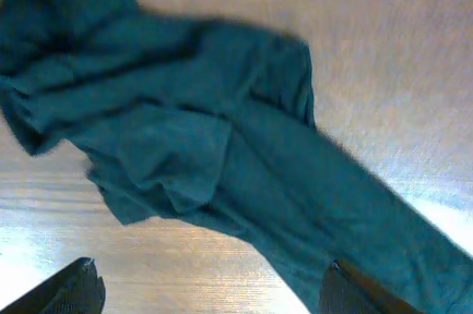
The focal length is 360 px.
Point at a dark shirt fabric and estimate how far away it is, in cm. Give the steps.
Pixel: (175, 95)
Opposite edges: (209, 228), (302, 41)
Span in the image = sqrt((302 - 209)**2 + (228 - 41)**2) = 209 px
Real span ~ 17.0 cm
Depth = focal length * real span / span in the image = 360 * 17.0 / 209 = 29.3 cm
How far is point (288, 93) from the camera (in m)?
0.286
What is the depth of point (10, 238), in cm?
34.0
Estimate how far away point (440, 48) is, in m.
0.280
